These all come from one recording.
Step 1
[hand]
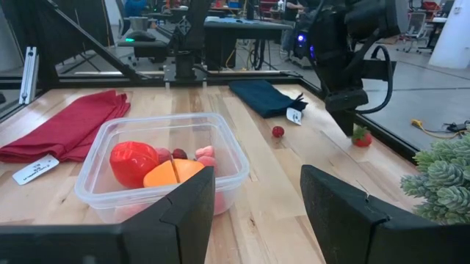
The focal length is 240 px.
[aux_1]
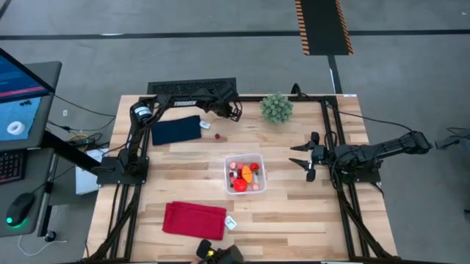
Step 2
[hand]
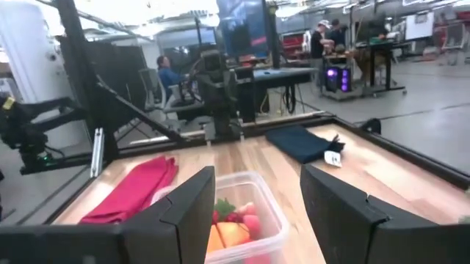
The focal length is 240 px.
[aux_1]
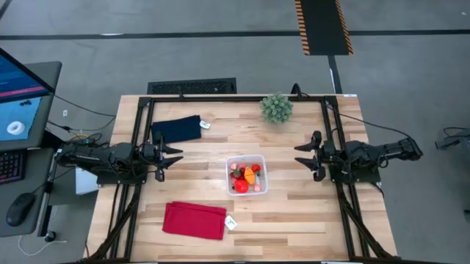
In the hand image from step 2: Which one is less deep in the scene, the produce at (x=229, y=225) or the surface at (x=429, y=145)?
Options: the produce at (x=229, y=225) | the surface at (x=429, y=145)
the produce at (x=229, y=225)
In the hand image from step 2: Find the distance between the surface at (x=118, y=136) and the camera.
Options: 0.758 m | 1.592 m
0.758 m
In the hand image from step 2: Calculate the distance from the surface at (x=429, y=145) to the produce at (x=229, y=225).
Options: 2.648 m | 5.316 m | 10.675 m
2.648 m
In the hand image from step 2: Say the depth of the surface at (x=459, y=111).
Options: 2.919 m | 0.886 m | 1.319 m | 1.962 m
2.919 m
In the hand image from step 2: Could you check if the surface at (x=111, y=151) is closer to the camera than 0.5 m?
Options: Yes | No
No
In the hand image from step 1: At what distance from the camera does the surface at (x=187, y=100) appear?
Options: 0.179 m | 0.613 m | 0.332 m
0.613 m
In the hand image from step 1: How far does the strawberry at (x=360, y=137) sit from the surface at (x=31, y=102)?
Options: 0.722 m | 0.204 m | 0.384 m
0.722 m
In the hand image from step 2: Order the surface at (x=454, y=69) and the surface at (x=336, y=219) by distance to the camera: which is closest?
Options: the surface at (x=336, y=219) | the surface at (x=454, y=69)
the surface at (x=336, y=219)
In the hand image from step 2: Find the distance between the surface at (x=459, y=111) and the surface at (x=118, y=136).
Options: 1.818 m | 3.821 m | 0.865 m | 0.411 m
3.821 m
